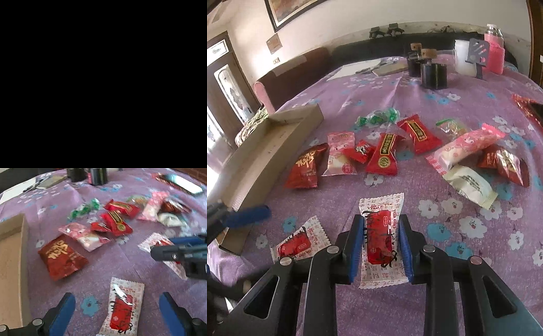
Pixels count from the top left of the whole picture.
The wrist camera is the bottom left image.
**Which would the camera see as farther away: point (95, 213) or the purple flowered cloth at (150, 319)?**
Point (95, 213) is deeper.

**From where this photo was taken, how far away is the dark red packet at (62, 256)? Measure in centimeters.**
17.6 centimeters or so.

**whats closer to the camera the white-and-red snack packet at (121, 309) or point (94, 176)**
The white-and-red snack packet at (121, 309) is closest.

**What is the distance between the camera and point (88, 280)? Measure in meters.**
It's about 0.167 meters away.

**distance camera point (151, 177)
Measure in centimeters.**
Approximately 40.5 centimeters.

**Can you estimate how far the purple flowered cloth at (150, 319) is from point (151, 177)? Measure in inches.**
Just about 17.8 inches.

